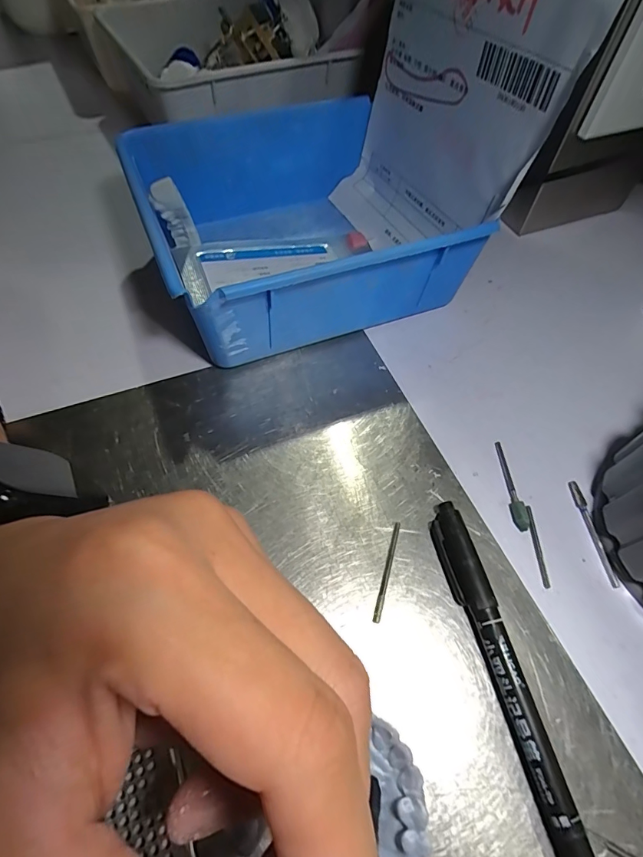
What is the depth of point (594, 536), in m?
0.198
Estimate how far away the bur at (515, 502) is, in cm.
21.0
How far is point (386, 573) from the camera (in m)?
0.184
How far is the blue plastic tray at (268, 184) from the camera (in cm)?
25.8
